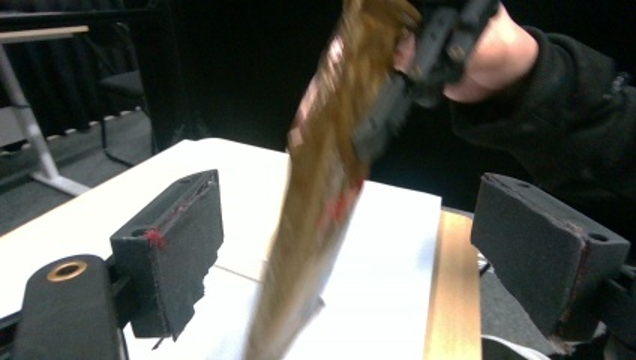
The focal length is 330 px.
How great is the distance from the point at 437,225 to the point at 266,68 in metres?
0.84

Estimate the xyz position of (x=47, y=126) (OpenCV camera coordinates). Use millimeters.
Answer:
(-1634, -320, 1954)

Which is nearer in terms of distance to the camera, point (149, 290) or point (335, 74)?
point (149, 290)

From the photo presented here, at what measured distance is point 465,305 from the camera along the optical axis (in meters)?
0.37

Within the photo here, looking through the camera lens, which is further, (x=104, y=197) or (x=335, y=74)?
(x=104, y=197)

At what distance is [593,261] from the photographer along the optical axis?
2.65 inches

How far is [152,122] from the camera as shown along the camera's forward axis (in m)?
1.52

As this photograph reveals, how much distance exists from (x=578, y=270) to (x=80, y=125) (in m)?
2.61

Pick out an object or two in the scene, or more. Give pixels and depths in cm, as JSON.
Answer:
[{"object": "packet", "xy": [323, 186], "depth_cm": 15.0}]

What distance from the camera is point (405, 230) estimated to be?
0.45m

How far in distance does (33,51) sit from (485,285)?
2562mm

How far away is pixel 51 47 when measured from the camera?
1.86 meters

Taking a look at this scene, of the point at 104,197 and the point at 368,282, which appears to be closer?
the point at 368,282

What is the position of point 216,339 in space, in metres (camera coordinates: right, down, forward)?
(-0.092, 0.148, 0.298)

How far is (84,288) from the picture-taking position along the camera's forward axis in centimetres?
5.4

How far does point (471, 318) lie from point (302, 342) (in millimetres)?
190

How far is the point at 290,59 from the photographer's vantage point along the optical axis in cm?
103.3

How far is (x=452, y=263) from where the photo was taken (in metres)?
0.42
